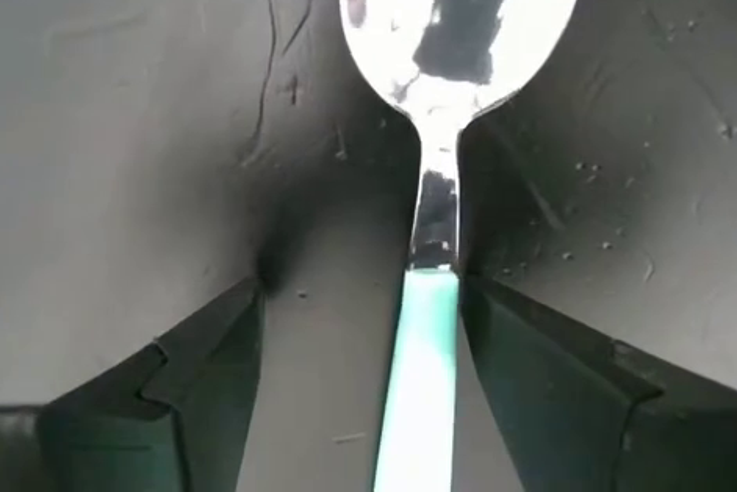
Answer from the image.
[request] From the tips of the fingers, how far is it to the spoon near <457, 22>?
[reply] ~5.8 centimeters
